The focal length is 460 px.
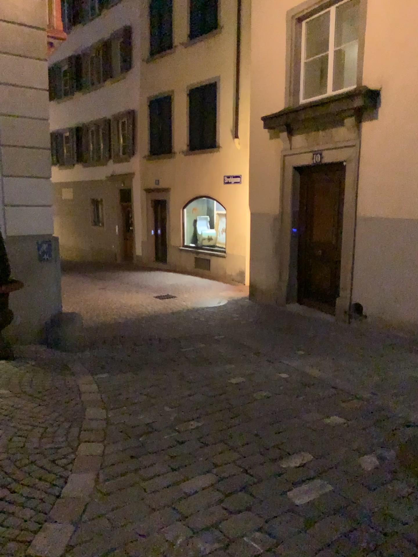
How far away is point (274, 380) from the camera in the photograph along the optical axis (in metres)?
4.19

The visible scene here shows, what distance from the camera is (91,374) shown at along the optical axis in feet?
14.3

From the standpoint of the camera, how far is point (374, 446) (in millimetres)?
2928

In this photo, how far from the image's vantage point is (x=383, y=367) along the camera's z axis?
4.53 meters

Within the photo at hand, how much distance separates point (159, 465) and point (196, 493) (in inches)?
14.7

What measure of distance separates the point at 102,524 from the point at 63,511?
0.74 ft

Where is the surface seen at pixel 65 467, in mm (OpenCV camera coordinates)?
(-811, 1111, 2625)

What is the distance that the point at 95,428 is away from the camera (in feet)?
10.4

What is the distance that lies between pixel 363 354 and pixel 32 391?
3314 millimetres

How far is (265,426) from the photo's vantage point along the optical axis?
3.22 meters

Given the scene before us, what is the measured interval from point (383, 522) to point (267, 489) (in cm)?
57

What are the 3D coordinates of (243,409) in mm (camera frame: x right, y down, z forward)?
(274, 1051, 3553)

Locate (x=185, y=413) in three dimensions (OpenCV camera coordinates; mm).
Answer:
(-174, 1062, 3477)

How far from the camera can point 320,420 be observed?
3.33m

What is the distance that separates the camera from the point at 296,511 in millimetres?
2232

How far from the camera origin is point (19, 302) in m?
4.78
